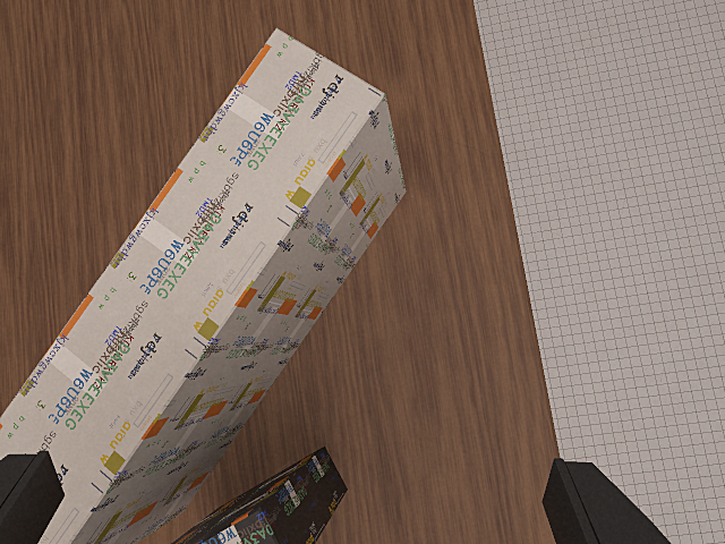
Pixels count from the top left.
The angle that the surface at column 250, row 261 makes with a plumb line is 90 deg.
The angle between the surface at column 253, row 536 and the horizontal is 0 deg.
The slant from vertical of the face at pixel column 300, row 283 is 0 deg.
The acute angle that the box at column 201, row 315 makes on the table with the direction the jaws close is 56 deg.
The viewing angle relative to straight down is 11 deg.
